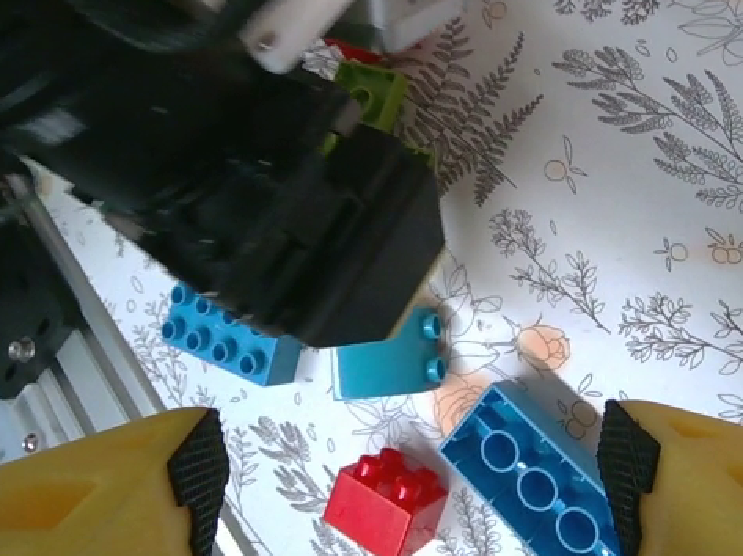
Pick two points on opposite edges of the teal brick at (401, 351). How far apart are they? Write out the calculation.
Physical span ≈ 4.3 cm
Endpoints: (333, 358), (443, 348)
Span in the image = sqrt((443 - 333)^2 + (358 - 348)^2) = 110 px
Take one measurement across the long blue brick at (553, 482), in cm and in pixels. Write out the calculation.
Physical span ≈ 3.4 cm
Endpoints: (508, 525), (586, 452)
Span in the image = sqrt((586 - 508)^2 + (525 - 452)^2) = 107 px
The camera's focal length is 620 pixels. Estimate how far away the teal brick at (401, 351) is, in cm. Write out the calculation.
Depth = focal length * physical span / span in the image = 620 * 4.3 / 110 = 24.2 cm
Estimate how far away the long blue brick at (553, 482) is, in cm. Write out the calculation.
Depth = focal length * physical span / span in the image = 620 * 3.4 / 107 = 19.7 cm
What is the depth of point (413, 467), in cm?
23.6
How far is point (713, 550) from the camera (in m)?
0.062
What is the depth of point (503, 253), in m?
0.235
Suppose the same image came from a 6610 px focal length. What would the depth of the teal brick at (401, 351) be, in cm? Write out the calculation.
Depth = focal length * physical span / span in the image = 6610 * 4.3 / 110 = 258.4 cm
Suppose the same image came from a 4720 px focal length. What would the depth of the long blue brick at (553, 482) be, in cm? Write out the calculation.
Depth = focal length * physical span / span in the image = 4720 * 3.4 / 107 = 150.0 cm
